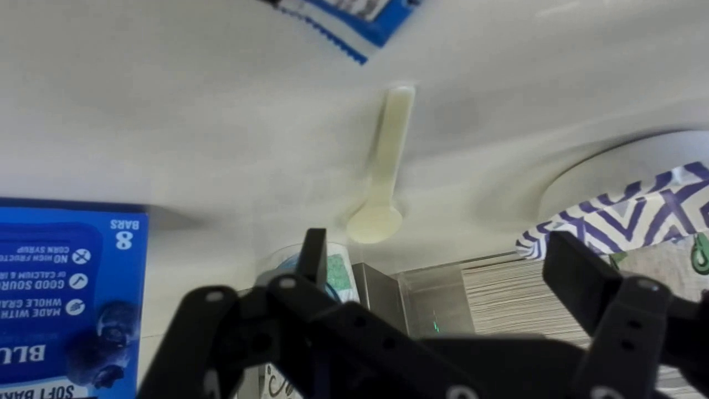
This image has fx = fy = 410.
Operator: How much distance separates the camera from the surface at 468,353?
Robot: 9.0 cm.
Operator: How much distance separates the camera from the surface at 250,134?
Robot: 16.6 cm.
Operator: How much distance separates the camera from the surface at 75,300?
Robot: 18.2 cm.
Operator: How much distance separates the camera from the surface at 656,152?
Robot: 20.1 cm.
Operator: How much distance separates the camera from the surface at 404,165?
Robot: 20.8 cm.
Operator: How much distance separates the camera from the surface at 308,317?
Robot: 9.6 cm.
